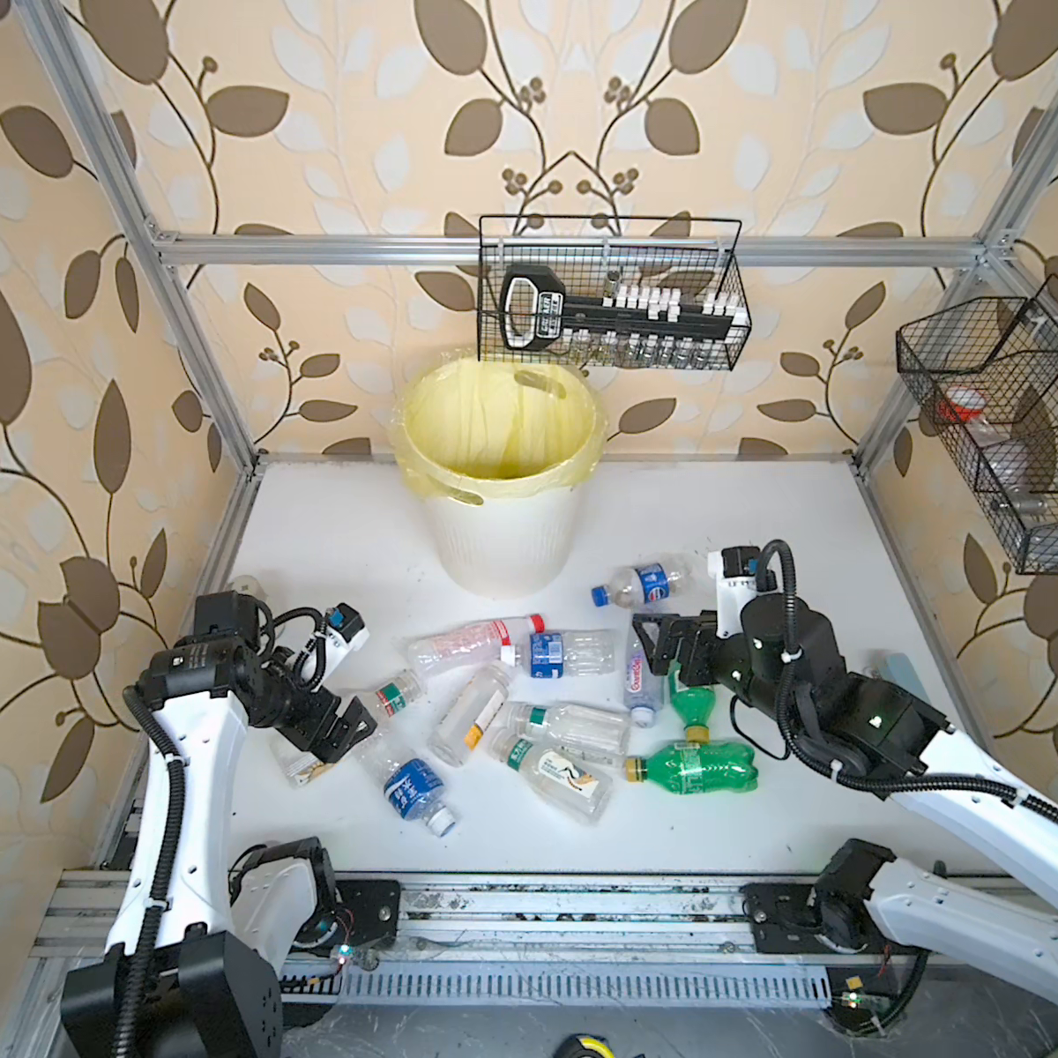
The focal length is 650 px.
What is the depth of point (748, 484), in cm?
121.3
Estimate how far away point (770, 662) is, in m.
0.541
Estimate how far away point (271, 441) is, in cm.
124.0
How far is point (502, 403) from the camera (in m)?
1.012
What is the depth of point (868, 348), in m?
1.072
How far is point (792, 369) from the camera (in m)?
1.105
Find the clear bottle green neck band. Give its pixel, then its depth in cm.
(592, 735), 87.7 cm
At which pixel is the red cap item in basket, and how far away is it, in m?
(964, 403), 0.817 m
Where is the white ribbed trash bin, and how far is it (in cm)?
(518, 544), 92.4 cm
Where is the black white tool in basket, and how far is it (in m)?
(539, 313), 0.854 m
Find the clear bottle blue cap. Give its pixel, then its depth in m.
(658, 581), 0.992 m
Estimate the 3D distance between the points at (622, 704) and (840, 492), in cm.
62.8
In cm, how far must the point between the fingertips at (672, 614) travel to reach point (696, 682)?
11.0
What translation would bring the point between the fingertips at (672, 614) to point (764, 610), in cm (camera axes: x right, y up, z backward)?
3.6, 2.9, 18.6
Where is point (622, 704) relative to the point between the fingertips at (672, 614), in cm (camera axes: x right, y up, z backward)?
-3.2, -14.7, -15.5
